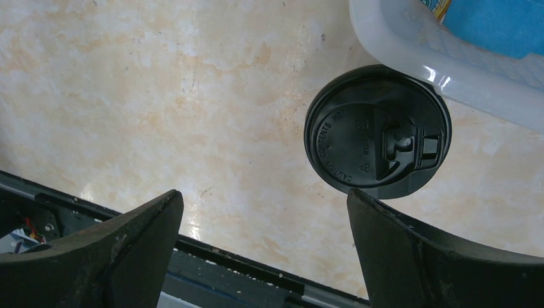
TCP lateral offset to the white basket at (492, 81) (centimeters; positive means left): -11
the white basket along-axis offset from fingertips (centimeters): 3
